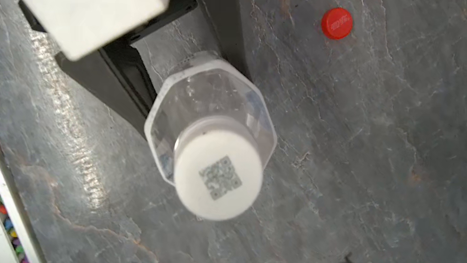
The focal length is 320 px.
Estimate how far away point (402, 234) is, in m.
0.37
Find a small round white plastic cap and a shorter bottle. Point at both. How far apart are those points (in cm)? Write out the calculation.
Small round white plastic cap: at (218, 172), depth ≈ 10.3 cm
Shorter bottle: at (209, 127), depth ≈ 10.4 cm
Difference across the image ≈ 1.4 cm
Depth difference = 10.4 − 10.3 = 0.1 cm
Straight-line distance = √(difference across the image² + depth difference²) = √(1.4² + 0.1²) = 1.4 cm
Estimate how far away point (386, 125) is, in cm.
35.2
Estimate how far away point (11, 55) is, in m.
0.28
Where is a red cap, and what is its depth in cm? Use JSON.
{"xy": [337, 25], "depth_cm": 31.6}
